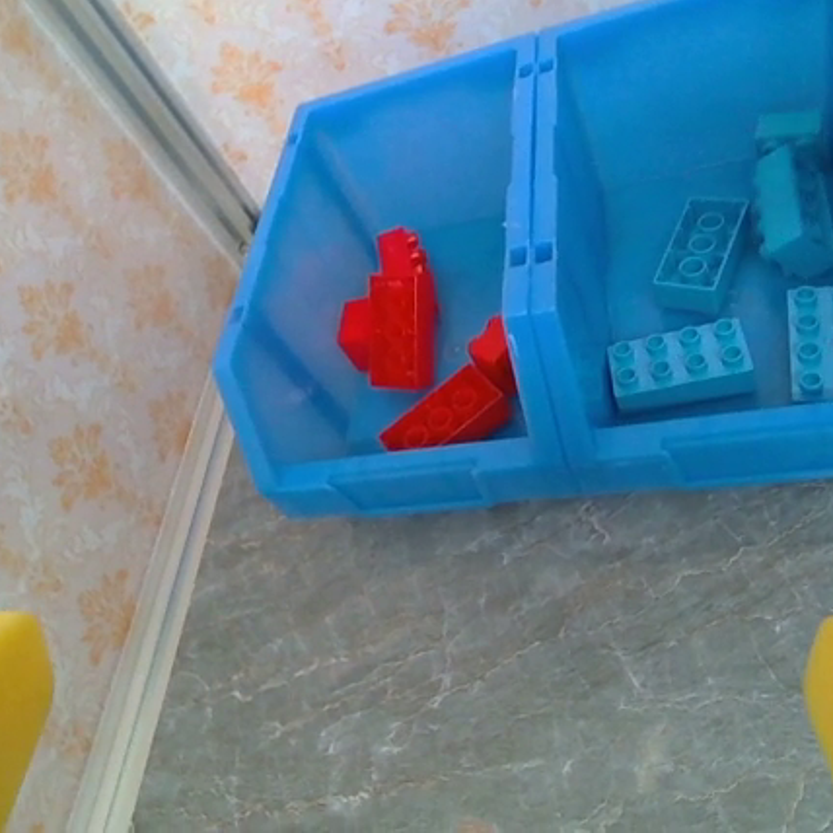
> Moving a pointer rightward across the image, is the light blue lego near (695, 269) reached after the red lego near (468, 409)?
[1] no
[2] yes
2
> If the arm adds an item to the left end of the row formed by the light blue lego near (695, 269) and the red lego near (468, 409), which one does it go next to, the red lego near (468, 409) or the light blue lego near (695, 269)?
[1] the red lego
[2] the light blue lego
1
